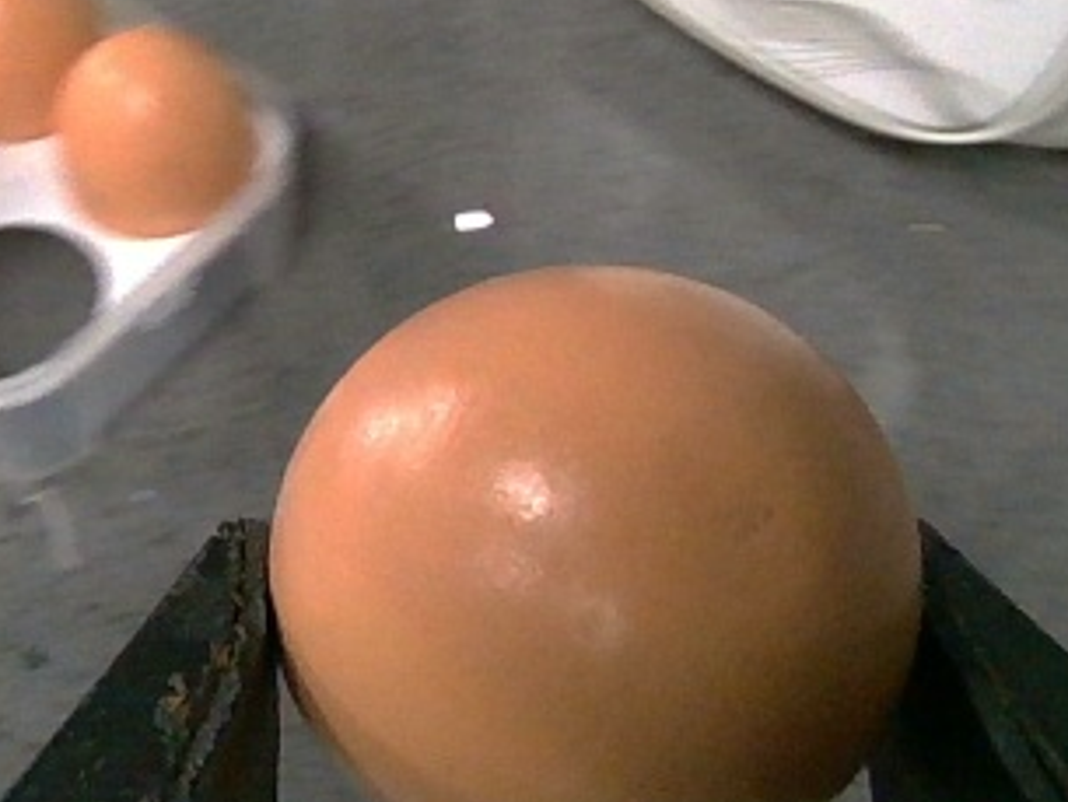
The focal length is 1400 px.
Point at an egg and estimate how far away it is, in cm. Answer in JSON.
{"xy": [593, 527], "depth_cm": 8.0}
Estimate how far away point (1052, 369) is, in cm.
30.9
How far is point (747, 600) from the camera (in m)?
0.079
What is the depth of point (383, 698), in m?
0.083
